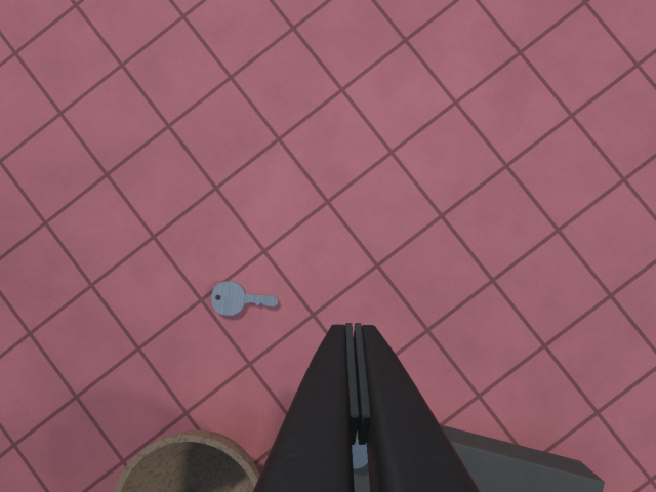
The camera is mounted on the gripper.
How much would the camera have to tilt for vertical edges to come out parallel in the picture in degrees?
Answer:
88
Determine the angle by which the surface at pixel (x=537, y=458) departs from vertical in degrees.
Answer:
0
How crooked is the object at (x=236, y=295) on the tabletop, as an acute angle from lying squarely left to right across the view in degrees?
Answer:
4
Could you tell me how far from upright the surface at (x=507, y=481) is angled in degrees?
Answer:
90
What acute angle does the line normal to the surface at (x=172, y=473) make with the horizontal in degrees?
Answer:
42
